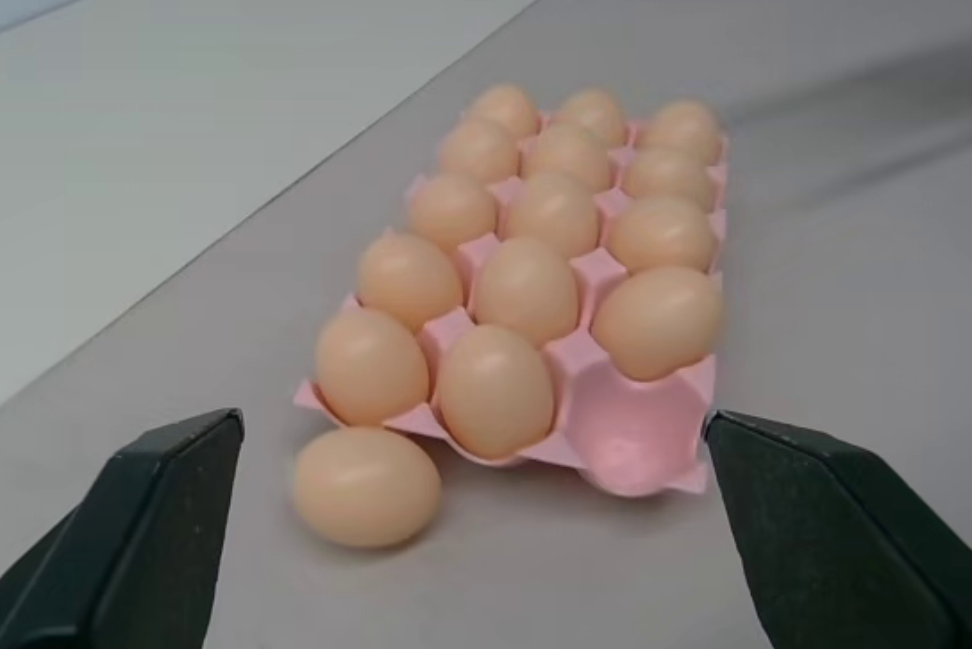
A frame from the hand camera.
the loose egg real width	0.046 m
camera-to-loose egg distance	0.211 m
